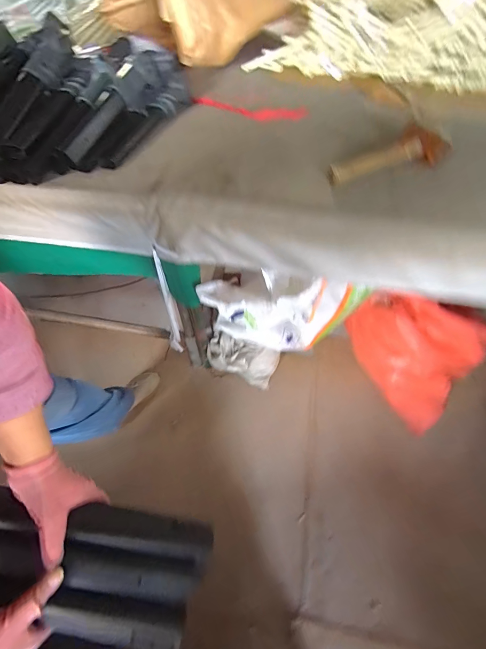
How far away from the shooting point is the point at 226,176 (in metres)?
0.628

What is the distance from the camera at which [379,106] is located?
769 mm

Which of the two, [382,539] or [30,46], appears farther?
[382,539]

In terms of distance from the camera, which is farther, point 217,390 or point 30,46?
point 217,390

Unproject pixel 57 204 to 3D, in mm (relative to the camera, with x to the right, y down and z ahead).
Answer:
(-409, -264, 673)

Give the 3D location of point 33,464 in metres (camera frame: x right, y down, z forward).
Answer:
(-0.250, 0.166, 0.364)

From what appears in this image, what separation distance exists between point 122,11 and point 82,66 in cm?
27.2

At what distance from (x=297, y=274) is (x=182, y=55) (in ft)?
2.449

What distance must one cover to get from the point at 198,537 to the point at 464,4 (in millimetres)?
1316

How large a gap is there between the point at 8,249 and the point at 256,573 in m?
1.170

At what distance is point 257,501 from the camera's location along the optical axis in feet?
3.233

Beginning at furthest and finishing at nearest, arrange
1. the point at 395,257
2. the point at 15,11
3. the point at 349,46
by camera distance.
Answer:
the point at 15,11 → the point at 349,46 → the point at 395,257

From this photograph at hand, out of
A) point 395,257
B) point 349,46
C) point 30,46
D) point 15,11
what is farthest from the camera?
point 15,11

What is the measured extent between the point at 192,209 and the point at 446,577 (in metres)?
1.178

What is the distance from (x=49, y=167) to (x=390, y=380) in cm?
112.9

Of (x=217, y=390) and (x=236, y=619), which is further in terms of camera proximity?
(x=217, y=390)

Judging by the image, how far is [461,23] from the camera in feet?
2.559

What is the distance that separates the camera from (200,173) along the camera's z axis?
2.089ft

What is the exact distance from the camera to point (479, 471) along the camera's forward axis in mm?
1021

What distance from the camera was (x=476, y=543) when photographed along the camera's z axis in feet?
2.931

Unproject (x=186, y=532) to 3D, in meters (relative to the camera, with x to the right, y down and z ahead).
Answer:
(-0.076, 0.280, 0.412)

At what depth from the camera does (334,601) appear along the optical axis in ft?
2.636

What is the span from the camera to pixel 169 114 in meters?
0.791
